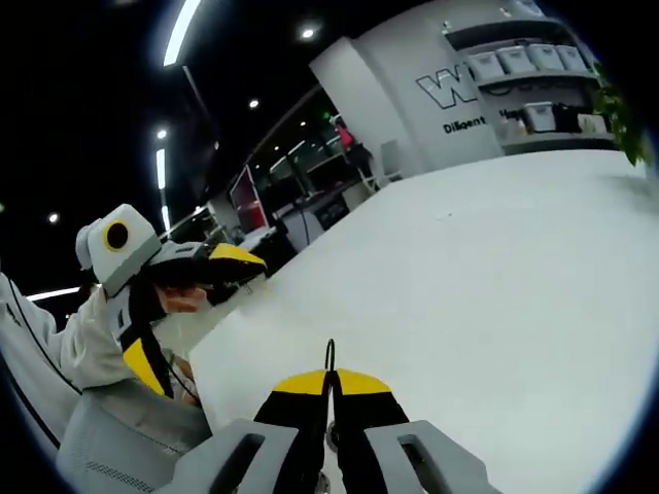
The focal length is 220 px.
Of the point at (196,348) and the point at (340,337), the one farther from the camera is the point at (196,348).
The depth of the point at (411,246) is 15.9 inches.
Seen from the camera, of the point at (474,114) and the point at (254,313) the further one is the point at (474,114).
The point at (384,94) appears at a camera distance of 69.0 inches.
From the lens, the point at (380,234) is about 21.0 inches away.
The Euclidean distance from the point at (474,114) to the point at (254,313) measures 101.7 inches.
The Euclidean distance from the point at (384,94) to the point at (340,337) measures 96.7 inches.
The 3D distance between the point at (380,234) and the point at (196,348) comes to 22.5 inches.
